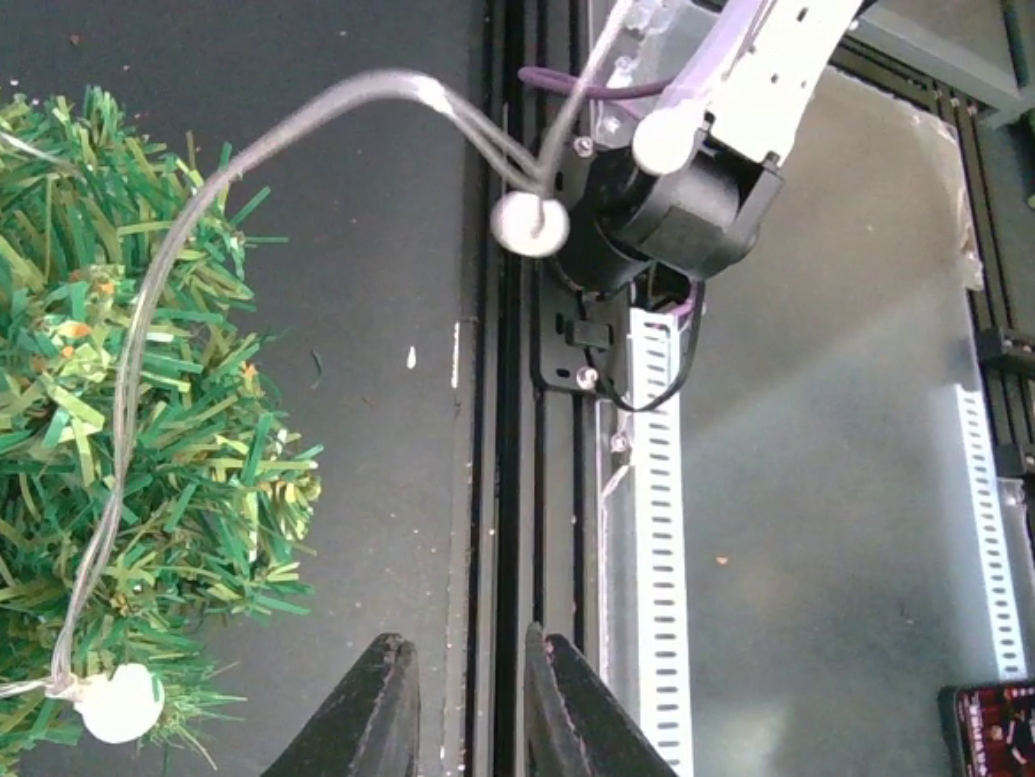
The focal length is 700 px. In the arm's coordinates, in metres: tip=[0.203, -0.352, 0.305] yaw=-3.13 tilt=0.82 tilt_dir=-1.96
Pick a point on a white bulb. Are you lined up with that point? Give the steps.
White bulb: pixel (121, 707)
Going straight down, the gripper lands at: (476, 670)
Offset right in the picture ≈ -0.048 m
Offset up in the picture ≈ -0.010 m
Picture right, in the arm's axes = (cos(yaw), sin(yaw)) = (cos(-3.13), sin(-3.13)) = (-1.000, -0.012)
Picture up, in the arm's axes = (-sin(yaw), cos(yaw)) = (0.012, -1.000)
Move = offset right × picture right + offset up × picture up = -0.048 × (-1.000, -0.012) + (-0.010) × (0.012, -1.000) = (0.048, 0.011) m
Target = tip + move = (0.203, -0.352) + (0.048, 0.011) = (0.251, -0.341) m
Length of the move = √(0.048² + 0.011²) = 0.049 m
Lined up (within 0.02 m)? 0.049 ≥ 0.02, so no
